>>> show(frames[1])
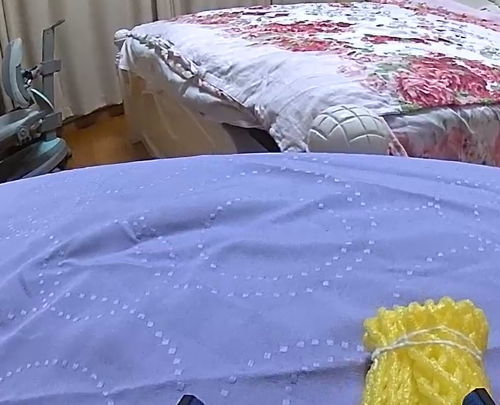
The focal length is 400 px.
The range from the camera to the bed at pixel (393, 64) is 22.8 inches.
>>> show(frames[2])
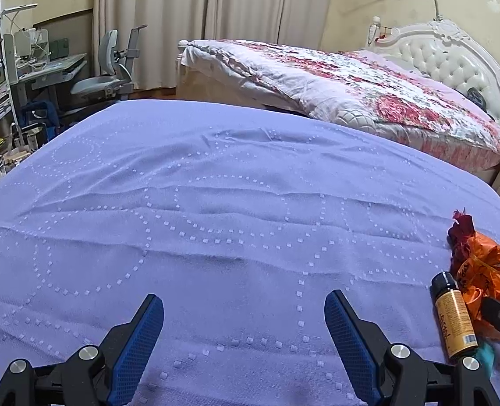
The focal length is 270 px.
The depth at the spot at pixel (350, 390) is 4.5 inches.
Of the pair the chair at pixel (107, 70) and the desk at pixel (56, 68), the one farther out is the chair.
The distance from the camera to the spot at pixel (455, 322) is 5.3 inches.
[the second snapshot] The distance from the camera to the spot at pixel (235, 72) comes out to 35.9 inches.
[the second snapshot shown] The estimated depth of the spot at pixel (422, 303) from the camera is 6.4 inches.
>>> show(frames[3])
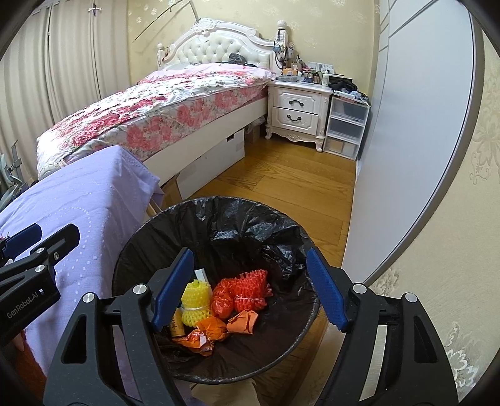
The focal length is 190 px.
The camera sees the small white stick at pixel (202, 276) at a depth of 11.8 inches.
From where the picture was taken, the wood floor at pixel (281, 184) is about 49.1 inches away.
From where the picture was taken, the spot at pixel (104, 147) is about 20.4 inches away.
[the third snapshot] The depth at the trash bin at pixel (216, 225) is 12.1 inches.
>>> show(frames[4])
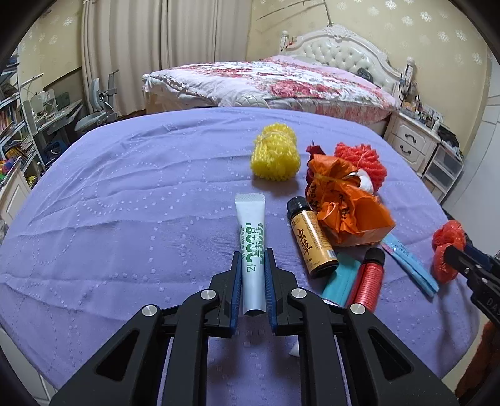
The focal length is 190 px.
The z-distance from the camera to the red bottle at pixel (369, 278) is 4.6 inches.
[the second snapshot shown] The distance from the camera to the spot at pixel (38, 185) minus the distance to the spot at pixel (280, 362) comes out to 3.9 inches.
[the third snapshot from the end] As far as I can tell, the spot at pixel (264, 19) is 92.8 inches from the camera.
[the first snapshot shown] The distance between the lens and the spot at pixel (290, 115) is 18.9 inches.
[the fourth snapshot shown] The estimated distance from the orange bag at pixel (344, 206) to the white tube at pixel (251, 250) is 3.3 inches.
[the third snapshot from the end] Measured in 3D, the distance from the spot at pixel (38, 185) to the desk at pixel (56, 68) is 68.3 inches.
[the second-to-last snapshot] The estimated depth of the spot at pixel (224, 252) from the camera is 11.9 inches.
